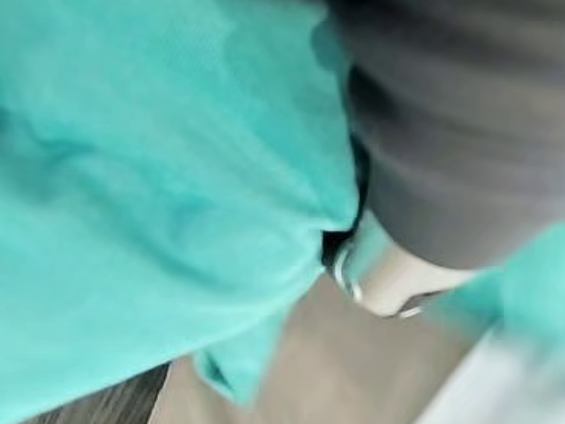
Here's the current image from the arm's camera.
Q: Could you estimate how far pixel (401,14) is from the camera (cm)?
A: 5.5 cm.
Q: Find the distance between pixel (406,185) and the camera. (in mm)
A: 71 mm.
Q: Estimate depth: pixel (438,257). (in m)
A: 0.080 m.
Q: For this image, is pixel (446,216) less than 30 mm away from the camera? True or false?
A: False.
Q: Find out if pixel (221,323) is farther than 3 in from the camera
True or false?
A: True.
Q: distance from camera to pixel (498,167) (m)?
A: 0.061 m.
